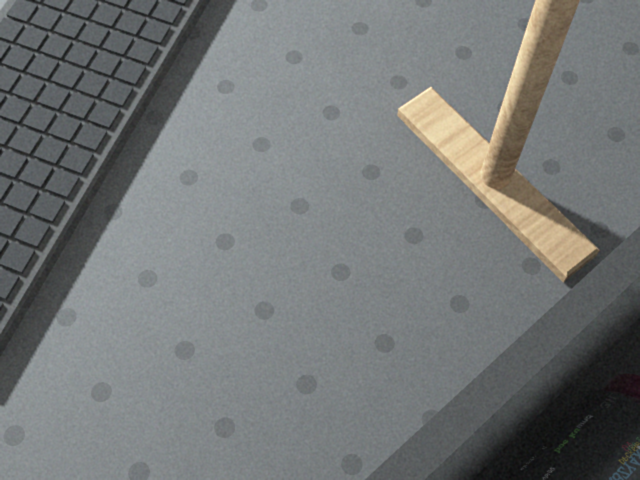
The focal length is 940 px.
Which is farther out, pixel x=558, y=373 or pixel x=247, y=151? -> Pixel x=247, y=151.
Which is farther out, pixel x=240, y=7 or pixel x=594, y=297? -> Pixel x=240, y=7.
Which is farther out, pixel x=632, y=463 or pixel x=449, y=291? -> Pixel x=449, y=291.
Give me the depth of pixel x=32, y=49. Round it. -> 65 cm.
